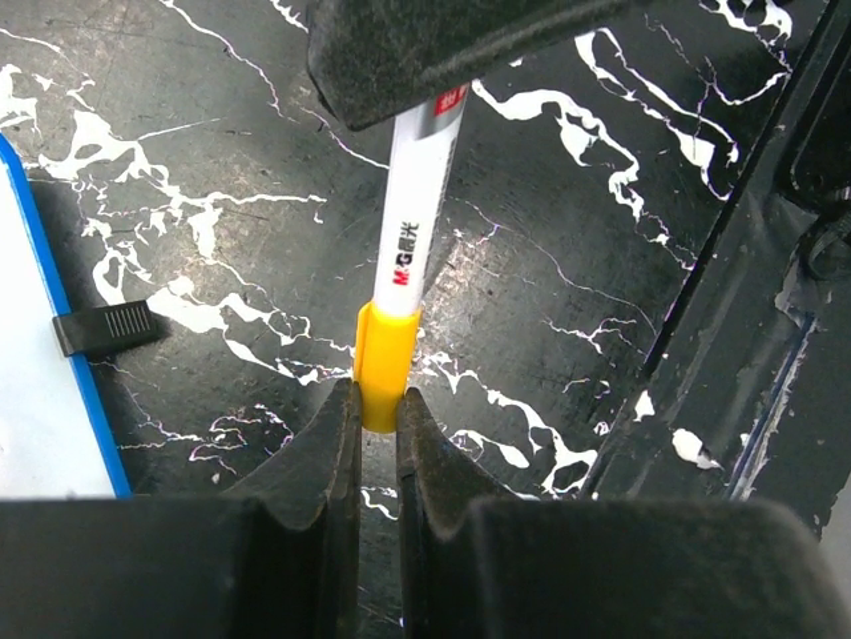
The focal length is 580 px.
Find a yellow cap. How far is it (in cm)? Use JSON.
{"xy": [384, 332], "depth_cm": 12.6}
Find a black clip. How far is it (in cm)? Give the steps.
Pixel: (99, 332)
Opposite edges: (59, 340), (157, 320)
Size in the image = √((157 − 59)² + (340 − 320)²) = 100 px
Real size ≈ 3.2 cm
Depth = focal length × real size ÷ size in the image = 580 × 3.2 ÷ 100 = 18.6 cm
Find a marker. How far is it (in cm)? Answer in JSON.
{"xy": [428, 125], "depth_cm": 8.8}
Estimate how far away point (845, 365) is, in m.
0.28
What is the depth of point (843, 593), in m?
0.28
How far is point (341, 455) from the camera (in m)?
0.09
